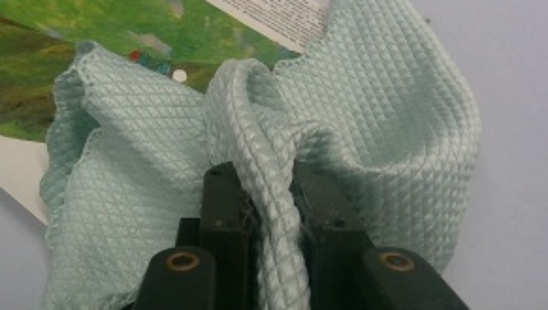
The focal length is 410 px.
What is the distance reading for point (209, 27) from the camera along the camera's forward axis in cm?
15.3

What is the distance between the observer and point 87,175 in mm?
105

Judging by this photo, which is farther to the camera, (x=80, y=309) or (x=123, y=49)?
(x=123, y=49)

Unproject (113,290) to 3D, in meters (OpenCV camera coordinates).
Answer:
(-0.039, 0.033, 0.094)

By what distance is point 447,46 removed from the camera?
18.3cm

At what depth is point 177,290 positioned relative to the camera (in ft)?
0.195

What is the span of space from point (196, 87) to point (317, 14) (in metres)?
0.066

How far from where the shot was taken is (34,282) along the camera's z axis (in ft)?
0.334

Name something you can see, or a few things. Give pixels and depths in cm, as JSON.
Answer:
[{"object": "book", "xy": [6, 51], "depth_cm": 13.1}]

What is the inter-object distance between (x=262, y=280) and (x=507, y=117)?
5.31 inches

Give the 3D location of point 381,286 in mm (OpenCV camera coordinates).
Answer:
(16, 20, 63)

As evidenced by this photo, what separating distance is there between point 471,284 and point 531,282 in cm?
2.0

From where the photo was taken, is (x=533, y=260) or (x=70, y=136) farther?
(x=533, y=260)

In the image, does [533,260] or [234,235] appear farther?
[533,260]

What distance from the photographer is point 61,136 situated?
10.8 centimetres

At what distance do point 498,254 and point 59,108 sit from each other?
14.1cm

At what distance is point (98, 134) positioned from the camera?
0.108 metres

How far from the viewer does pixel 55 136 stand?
0.351ft
